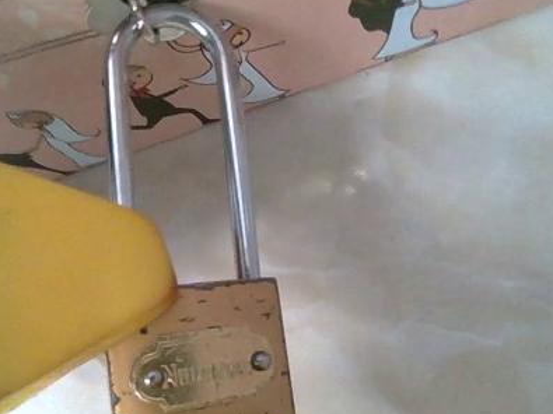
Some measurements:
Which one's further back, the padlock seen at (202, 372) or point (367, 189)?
point (367, 189)
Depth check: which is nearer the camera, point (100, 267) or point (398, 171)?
point (100, 267)
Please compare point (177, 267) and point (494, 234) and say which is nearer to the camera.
point (494, 234)
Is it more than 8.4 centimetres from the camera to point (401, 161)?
yep
